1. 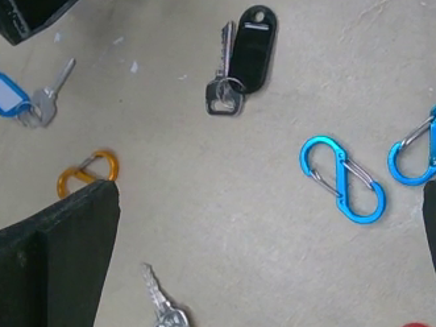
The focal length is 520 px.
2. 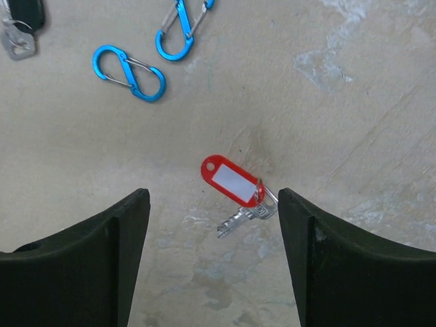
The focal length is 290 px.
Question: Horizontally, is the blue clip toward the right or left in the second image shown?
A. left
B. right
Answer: A.

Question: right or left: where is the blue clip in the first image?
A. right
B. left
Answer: A.

